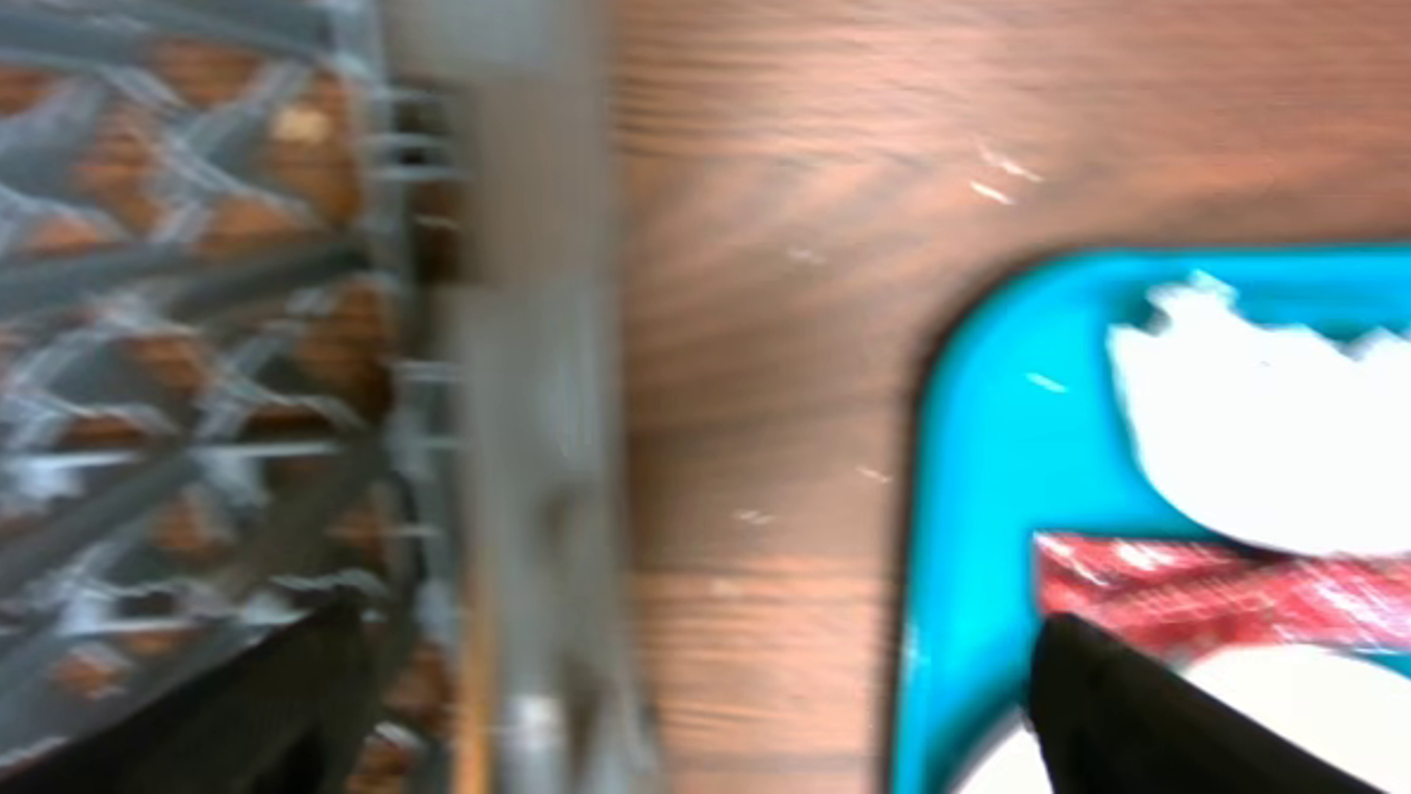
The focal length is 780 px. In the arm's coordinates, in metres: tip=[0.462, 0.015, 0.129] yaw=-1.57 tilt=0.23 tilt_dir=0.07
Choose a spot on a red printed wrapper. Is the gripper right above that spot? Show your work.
Red printed wrapper: pixel (1181, 595)
Spot straight below the gripper: (710, 378)
Gap right in the picture: about 0.138 m
Gap up in the picture: about -0.059 m
Picture right, in the arm's axes = (cos(yaw), sin(yaw)) = (cos(-1.57), sin(-1.57)) = (0.001, -1.000)
Picture up, in the arm's axes = (-sin(yaw), cos(yaw)) = (1.000, 0.001)
Move = gap right * picture right + gap up * picture up = 0.138 * (0.001, -1.000) + (-0.059) * (1.000, 0.001) = (-0.059, -0.138) m
New position = tip + move = (0.462, 0.015) + (-0.059, -0.138) = (0.403, -0.123) m
Length of the move = sqrt((-0.059)^2 + (-0.138)^2) = 0.150 m
Lined up (within 0.02 m)? 0.150 >= 0.02, so no
